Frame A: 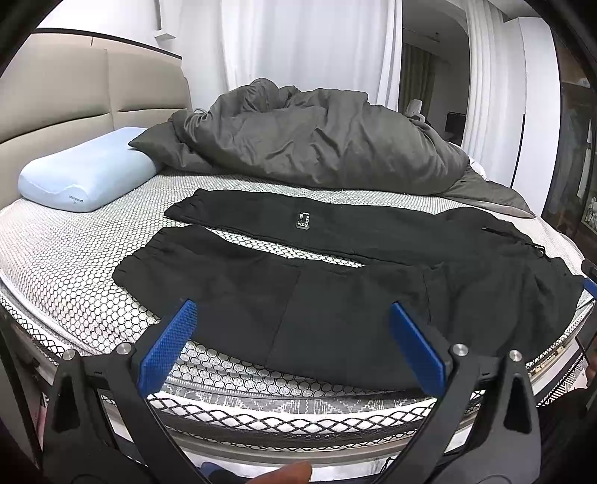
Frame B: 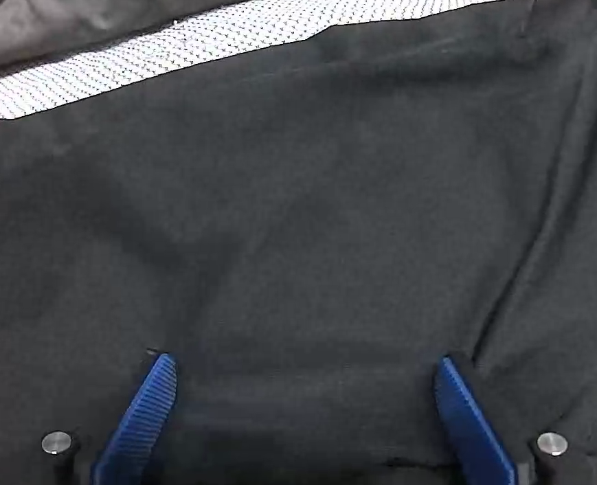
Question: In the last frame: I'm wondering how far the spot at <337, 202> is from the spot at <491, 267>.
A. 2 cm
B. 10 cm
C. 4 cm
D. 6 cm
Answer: D

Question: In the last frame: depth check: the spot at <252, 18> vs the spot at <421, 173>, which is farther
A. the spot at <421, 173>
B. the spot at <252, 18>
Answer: B

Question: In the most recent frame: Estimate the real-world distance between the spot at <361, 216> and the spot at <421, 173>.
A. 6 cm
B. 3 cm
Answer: B

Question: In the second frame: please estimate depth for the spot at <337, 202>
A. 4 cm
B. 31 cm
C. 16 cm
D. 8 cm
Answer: C

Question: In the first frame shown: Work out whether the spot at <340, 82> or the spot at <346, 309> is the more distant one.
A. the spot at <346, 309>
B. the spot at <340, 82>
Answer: B

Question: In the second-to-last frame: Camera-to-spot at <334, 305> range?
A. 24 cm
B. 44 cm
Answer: A

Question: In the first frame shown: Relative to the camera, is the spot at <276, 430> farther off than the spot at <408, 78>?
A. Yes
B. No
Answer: B

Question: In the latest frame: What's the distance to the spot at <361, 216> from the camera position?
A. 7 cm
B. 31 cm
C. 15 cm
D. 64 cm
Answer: C

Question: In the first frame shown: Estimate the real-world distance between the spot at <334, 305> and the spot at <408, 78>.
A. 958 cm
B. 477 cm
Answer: B

